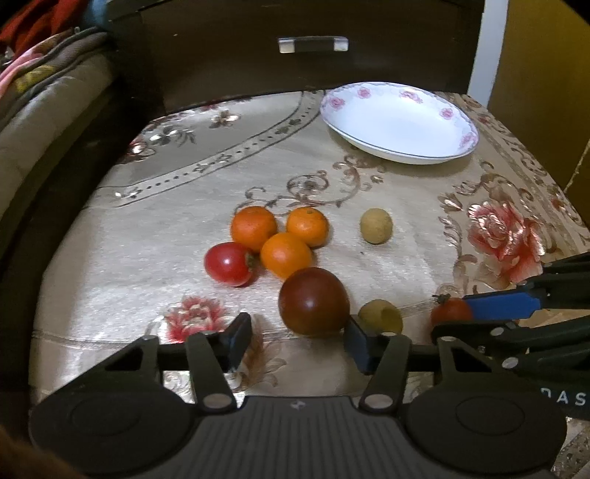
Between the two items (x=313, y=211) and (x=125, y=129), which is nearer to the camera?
(x=313, y=211)

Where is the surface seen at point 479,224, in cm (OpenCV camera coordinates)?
(16.3, -2.8, 20.5)

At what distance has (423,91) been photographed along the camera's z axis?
0.950ft

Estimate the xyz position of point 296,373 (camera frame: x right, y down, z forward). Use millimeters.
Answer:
(0, 69, 151)

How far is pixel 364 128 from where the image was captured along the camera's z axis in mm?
282

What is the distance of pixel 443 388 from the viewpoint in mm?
59

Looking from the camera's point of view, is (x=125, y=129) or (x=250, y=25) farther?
(x=125, y=129)

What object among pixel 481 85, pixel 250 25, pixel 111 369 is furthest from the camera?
pixel 481 85

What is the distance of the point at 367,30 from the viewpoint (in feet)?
0.885

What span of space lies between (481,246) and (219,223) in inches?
8.68

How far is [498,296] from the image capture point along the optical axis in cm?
12.9

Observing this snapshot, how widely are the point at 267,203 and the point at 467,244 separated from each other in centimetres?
17.3

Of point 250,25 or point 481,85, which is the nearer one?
point 250,25

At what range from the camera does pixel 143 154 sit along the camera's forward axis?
29.0 centimetres

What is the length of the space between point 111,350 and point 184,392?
0.215 ft

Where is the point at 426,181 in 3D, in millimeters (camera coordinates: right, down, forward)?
(126, -72, 238)

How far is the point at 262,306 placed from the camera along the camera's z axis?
6.95 inches

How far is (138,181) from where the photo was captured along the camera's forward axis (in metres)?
0.257

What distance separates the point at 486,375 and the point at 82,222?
0.316 m

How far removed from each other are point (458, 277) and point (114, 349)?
254mm

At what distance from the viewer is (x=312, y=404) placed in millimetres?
60

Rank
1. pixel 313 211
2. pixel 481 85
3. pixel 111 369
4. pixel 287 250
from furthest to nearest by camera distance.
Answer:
pixel 481 85 → pixel 313 211 → pixel 287 250 → pixel 111 369

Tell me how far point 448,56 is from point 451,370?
1.483ft
